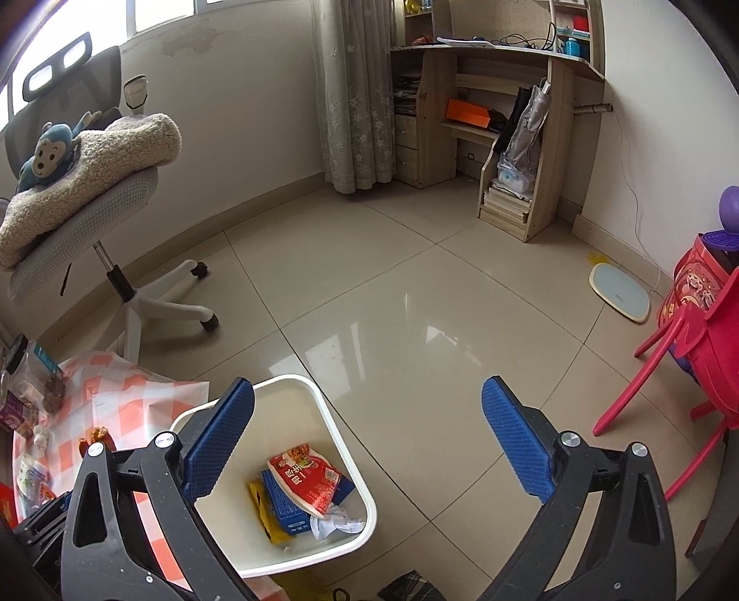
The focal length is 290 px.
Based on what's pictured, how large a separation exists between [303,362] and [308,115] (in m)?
1.138

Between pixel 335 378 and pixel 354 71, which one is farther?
pixel 354 71

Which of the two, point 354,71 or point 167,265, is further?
point 167,265

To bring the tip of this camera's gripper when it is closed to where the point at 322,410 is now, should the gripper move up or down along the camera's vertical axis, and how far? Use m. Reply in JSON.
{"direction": "down", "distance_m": 0.085}

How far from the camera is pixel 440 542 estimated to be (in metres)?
0.362

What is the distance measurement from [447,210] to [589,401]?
3.041 feet

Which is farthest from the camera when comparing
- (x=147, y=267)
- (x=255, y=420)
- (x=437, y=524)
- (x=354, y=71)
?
(x=147, y=267)

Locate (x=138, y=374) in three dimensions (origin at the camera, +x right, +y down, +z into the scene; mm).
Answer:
(-443, 139, 400)

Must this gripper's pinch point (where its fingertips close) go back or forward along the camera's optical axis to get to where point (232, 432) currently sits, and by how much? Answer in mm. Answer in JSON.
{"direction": "back", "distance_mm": 41}

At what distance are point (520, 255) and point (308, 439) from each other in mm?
884

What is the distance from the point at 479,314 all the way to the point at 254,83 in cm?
127.2

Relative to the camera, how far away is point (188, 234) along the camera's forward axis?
1.101 meters

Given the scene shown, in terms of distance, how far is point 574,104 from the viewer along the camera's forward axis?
2.203 feet

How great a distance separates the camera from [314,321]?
76.6 centimetres

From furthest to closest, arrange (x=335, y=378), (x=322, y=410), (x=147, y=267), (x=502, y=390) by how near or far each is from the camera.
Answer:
(x=147, y=267) → (x=335, y=378) → (x=322, y=410) → (x=502, y=390)

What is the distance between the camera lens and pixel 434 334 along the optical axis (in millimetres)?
706

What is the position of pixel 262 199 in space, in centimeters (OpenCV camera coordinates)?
(-52.0, -49.5, 124.8)

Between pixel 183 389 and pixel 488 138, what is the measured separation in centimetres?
135.9

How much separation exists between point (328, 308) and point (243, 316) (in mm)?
263

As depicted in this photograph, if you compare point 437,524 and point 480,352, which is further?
point 480,352

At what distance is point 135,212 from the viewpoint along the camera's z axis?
0.423m

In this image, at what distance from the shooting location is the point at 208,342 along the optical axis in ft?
2.391

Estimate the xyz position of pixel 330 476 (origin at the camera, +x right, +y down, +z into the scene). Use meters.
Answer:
(-0.065, 0.283, 0.399)

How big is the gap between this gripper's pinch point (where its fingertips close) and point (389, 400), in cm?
49.5

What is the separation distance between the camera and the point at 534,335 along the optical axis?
66.5 centimetres

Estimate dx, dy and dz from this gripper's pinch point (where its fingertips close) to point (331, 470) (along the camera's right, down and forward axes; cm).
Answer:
(-6.3, 23.9, 27.8)

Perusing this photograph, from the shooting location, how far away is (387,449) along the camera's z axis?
1.680 ft
